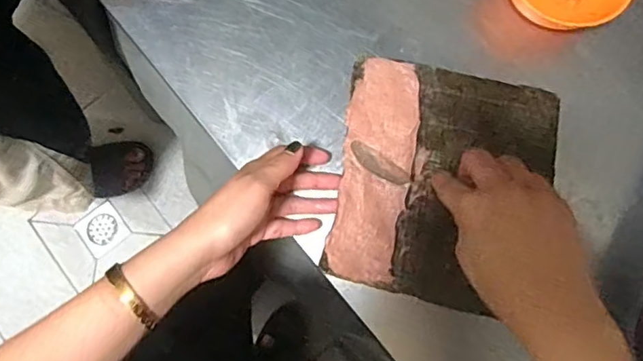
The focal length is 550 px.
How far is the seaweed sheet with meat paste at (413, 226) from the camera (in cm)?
46.8
